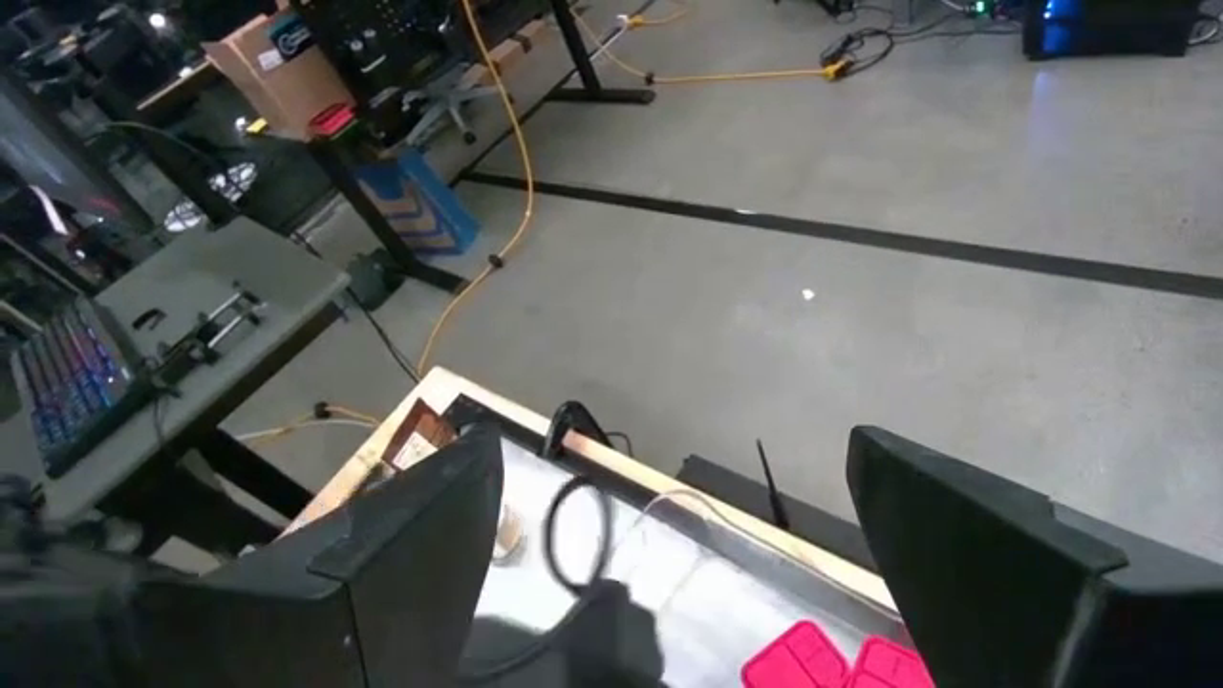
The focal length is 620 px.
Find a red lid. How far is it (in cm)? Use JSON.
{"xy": [799, 662], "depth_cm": 42.5}
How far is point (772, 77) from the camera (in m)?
2.955
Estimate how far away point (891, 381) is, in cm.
165.5
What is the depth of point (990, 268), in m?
1.789
